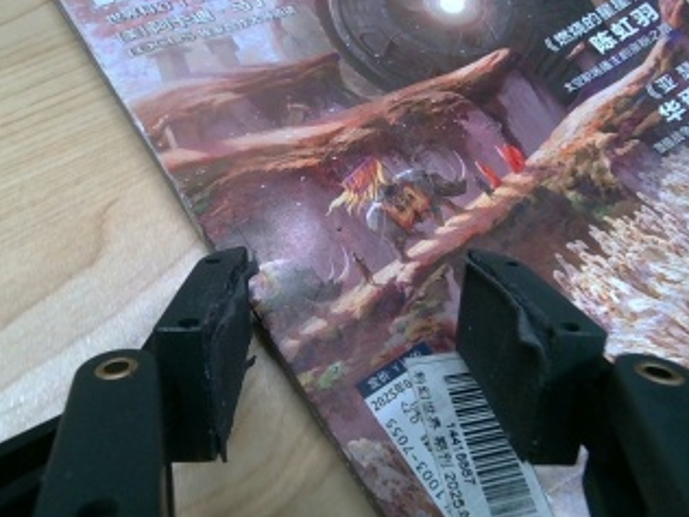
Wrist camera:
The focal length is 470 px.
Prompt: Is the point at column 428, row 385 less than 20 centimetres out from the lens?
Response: Yes.

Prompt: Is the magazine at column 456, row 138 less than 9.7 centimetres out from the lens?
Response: No.

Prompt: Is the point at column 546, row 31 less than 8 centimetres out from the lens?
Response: No.

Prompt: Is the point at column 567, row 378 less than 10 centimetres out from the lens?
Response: Yes.

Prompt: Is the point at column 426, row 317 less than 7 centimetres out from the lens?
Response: No.

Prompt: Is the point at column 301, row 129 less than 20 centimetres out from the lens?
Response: Yes.

